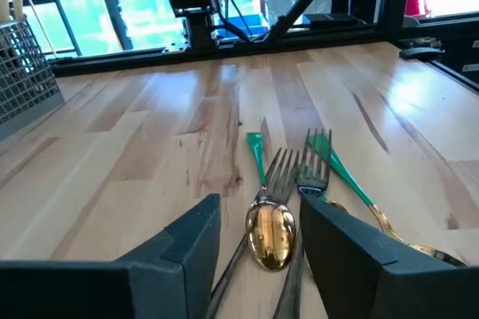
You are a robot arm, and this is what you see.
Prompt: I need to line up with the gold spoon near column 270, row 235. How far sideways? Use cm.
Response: Right: 1.6 cm.

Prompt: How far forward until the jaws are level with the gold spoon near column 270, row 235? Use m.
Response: Approximately 0.066 m.

